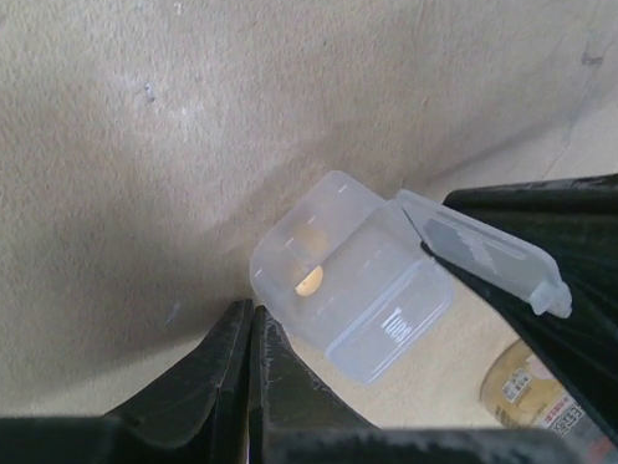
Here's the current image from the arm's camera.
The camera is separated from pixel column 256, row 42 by 11.3 cm.
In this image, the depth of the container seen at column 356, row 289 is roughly 14.2 cm.
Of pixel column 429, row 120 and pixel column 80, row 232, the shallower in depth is pixel column 80, row 232.
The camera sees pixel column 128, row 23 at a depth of 9.7 cm.
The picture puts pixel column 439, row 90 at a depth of 15.0 cm.
